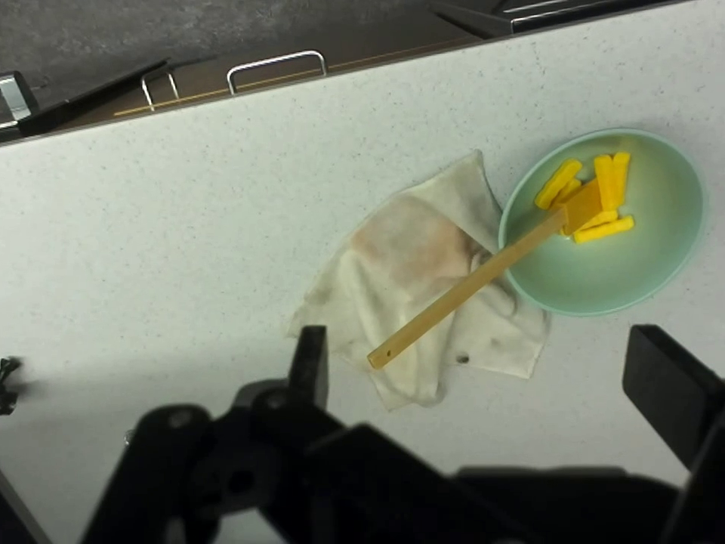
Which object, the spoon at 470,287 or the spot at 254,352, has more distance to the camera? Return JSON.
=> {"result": "spot at 254,352"}
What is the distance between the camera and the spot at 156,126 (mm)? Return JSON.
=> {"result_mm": 513}
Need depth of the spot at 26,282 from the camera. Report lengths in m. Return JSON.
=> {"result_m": 0.595}
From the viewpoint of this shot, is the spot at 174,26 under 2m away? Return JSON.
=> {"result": true}
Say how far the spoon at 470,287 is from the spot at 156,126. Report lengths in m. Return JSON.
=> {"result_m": 0.321}
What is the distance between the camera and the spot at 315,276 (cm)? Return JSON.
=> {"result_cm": 58.6}
